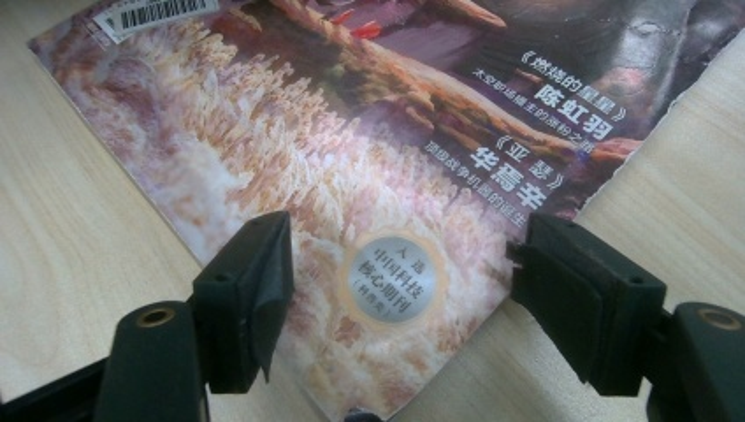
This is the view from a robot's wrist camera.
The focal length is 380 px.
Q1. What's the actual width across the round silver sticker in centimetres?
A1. Around 2.3cm.

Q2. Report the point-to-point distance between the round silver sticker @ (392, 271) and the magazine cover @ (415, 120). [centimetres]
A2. Around 5.1cm.

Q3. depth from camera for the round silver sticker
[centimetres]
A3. Around 10.5cm.

